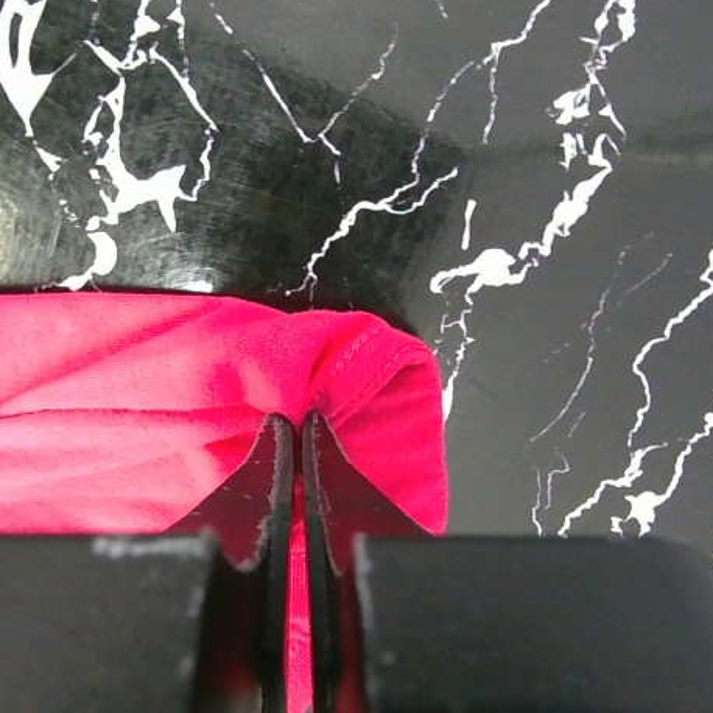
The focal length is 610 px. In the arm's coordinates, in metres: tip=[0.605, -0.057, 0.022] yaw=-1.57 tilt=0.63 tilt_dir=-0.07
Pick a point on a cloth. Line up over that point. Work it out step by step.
Cloth: at (83, 413)
Where the gripper would land: (296, 415)
Gap right in the picture ≈ -0.051 m
Gap up in the picture ≈ 0.004 m
Picture right, in the arm's axes = (cos(yaw), sin(yaw)) = (cos(-1.57), sin(-1.57)) = (0.001, -1.000)
Picture up, in the arm's axes = (-sin(yaw), cos(yaw)) = (1.000, 0.001)
Move = gap right * picture right + gap up * picture up = -0.051 * (0.001, -1.000) + 0.004 * (1.000, 0.001) = (0.004, 0.051) m
New position = tip + move = (0.605, -0.057) + (0.004, 0.051) = (0.609, -0.006) m
Length of the move = sqrt(0.004^2 + 0.051^2) = 0.051 m
Lined up before the move (within 0.02 m)? 0.051 >= 0.02, so no
